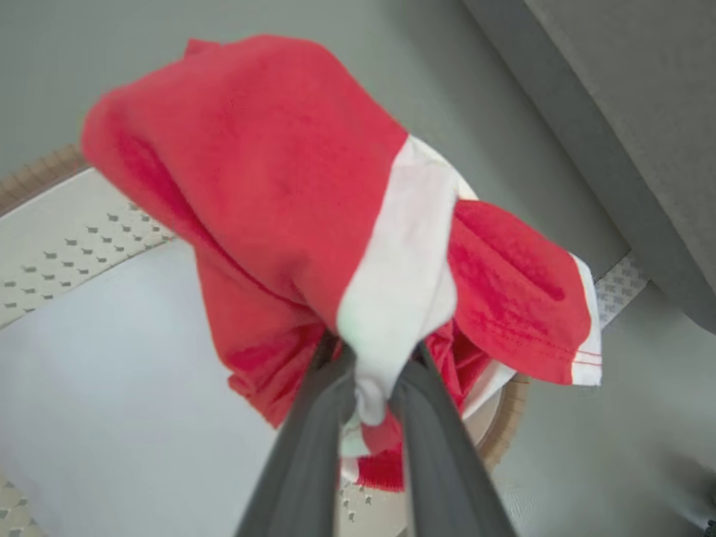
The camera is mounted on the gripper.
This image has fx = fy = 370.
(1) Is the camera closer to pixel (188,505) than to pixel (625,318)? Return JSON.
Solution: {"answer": true}
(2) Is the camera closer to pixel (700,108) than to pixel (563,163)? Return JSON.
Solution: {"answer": true}
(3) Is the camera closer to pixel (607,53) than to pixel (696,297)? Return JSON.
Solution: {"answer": true}
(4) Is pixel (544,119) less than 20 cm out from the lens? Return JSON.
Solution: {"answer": false}
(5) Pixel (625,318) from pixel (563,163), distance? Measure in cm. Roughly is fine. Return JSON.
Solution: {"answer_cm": 17}
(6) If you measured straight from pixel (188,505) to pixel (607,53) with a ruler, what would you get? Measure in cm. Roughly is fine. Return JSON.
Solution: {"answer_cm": 42}
